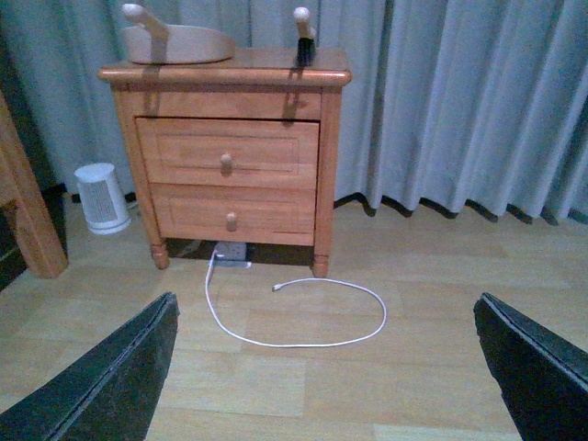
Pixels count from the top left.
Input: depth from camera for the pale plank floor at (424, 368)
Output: The pale plank floor at (424, 368) is at a depth of 720mm.
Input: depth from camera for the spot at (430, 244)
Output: The spot at (430, 244) is at a depth of 1083mm.
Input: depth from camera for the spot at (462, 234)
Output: The spot at (462, 234) is at a depth of 1124mm.
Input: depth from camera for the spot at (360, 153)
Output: The spot at (360, 153) is at a depth of 1105mm.
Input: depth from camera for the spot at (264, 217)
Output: The spot at (264, 217) is at a depth of 850mm.
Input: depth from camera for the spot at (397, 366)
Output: The spot at (397, 366) is at a depth of 726mm.
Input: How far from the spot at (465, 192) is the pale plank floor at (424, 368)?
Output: The straight-line distance between the pale plank floor at (424, 368) and the spot at (465, 192) is 574mm.
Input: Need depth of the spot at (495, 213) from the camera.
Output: The distance from the camera to the spot at (495, 213) is 1099mm.
